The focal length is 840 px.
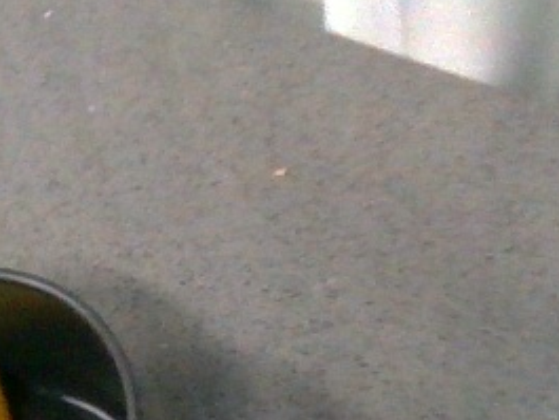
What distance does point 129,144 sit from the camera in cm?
51.5

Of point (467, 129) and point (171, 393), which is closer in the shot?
point (171, 393)

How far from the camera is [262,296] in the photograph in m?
0.419

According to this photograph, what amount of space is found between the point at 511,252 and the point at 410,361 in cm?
8.3

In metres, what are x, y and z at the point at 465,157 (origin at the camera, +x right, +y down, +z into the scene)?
(0.101, -0.028, 0.476)

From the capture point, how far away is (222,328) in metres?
0.407

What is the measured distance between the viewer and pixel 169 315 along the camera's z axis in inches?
16.37

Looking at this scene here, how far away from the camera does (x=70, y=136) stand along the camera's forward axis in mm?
527

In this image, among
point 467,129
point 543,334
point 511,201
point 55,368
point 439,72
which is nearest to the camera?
point 55,368

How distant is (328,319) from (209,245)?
8.1 cm

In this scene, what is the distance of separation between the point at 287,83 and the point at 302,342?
201 mm

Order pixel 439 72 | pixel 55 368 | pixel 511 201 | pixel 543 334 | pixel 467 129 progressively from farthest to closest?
pixel 439 72 → pixel 467 129 → pixel 511 201 → pixel 543 334 → pixel 55 368

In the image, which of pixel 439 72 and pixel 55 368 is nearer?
pixel 55 368

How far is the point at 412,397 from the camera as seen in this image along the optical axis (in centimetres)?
37.0

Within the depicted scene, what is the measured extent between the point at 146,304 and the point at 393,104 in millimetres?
197

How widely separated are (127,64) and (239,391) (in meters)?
0.278

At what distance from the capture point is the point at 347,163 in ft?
1.580

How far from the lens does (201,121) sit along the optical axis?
52.3cm

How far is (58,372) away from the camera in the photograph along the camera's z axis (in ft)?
1.186

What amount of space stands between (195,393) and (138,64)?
270mm

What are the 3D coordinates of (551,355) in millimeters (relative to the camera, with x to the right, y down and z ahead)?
(121, 65, 378)

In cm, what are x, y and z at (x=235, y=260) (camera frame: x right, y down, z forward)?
(-2.3, 2.7, 43.8)

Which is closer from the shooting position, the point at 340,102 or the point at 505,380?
the point at 505,380
